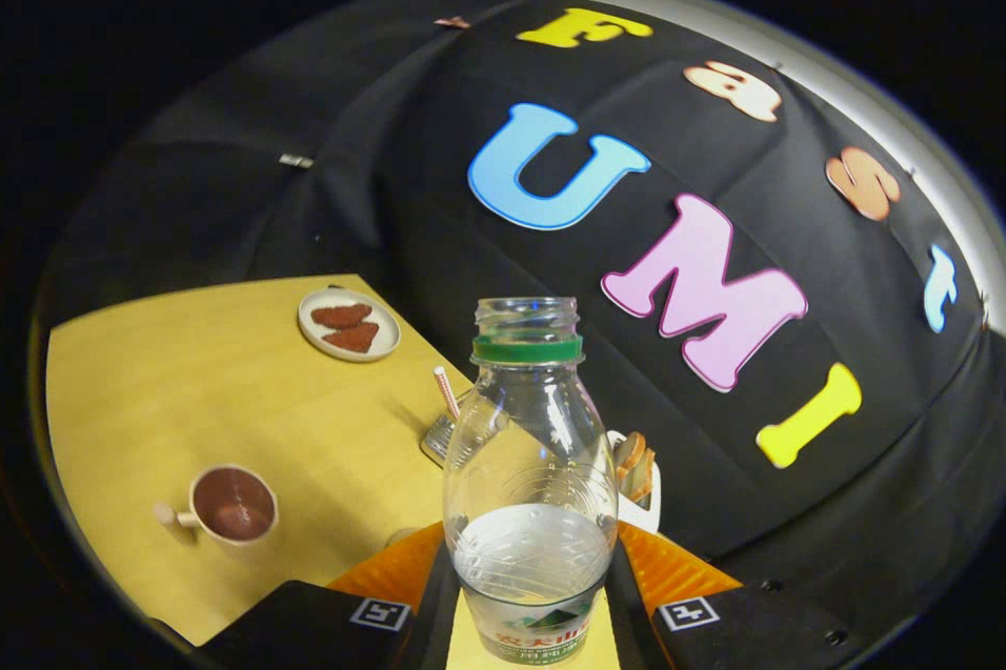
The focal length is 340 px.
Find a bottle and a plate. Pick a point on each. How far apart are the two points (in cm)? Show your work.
Bottle: at (529, 496), depth ≈ 9.0 cm
Plate: at (382, 350), depth ≈ 59.4 cm
Gap in the image plane ≈ 30.3 cm
Depth gap = 59.4 − 9.0 = 50.4 cm
Distance = √(gap in the image plane² + depth gap²) = √(30.3² + 50.4²) = 58.8 cm
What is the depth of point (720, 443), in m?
0.650
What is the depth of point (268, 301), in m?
0.506
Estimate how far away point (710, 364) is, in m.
0.606
